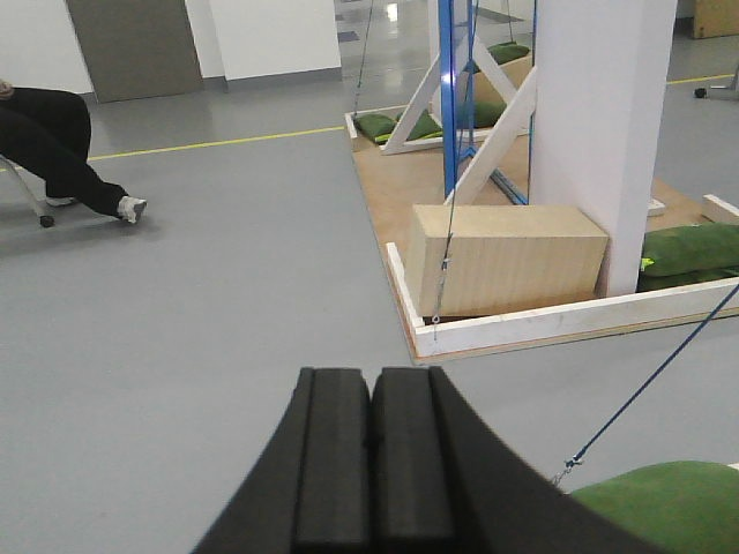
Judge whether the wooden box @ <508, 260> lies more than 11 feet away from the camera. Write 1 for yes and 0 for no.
0
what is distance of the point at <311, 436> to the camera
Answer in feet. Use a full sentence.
The camera's distance to the point at <311, 436> comes out to 0.3 feet.
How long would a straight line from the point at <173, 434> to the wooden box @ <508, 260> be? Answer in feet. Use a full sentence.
distance from the point at <173, 434> to the wooden box @ <508, 260> is roughly 3.1 feet
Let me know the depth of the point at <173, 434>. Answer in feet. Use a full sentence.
Looking through the camera, the point at <173, 434> is about 4.6 feet away.
